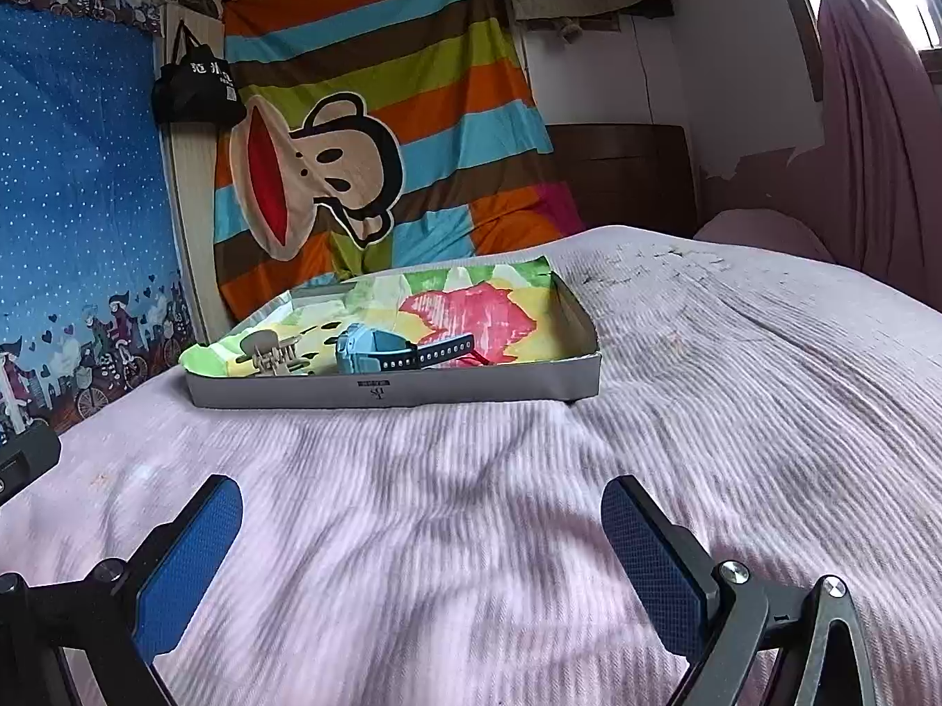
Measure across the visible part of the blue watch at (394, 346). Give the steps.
Real size ~ 11.1 cm
Opposite edges: (335, 349), (474, 344)
Apparent size = sqrt((474 - 335)**2 + (349 - 344)**2) = 139 px
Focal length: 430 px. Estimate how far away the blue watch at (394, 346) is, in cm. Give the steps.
Depth = focal length * real size / apparent size = 430 * 11.1 / 139 = 34.3 cm
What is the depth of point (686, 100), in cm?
131.0
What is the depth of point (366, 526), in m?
0.22
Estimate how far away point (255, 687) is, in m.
0.12
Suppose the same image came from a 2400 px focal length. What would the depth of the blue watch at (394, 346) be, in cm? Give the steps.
Depth = focal length * real size / apparent size = 2400 * 11.1 / 139 = 191.7 cm
